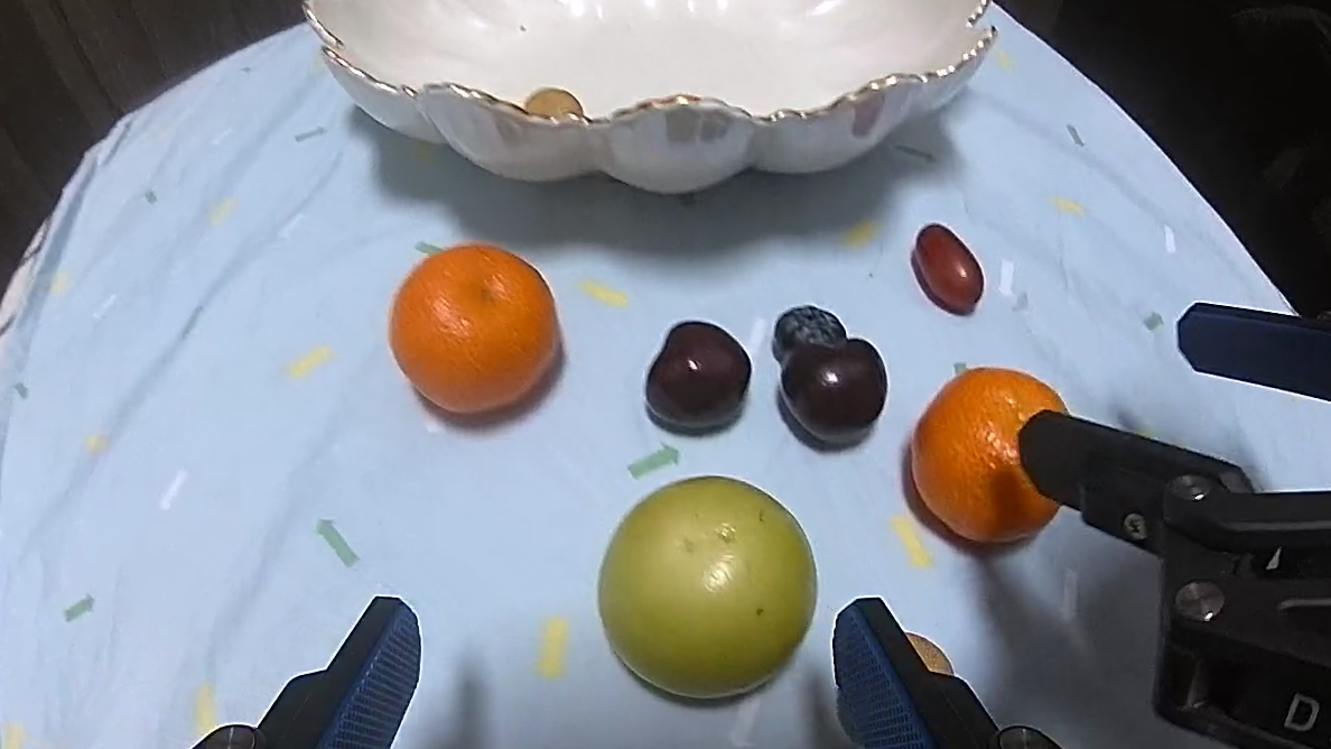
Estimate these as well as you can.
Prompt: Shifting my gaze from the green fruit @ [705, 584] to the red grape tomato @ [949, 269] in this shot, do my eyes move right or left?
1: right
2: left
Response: 1

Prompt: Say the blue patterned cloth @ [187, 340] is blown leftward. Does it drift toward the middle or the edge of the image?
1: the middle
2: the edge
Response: 2

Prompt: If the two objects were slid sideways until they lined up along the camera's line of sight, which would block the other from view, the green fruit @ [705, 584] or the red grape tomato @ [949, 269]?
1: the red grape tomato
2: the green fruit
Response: 2

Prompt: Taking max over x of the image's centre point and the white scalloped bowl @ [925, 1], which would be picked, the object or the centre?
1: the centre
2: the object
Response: 2

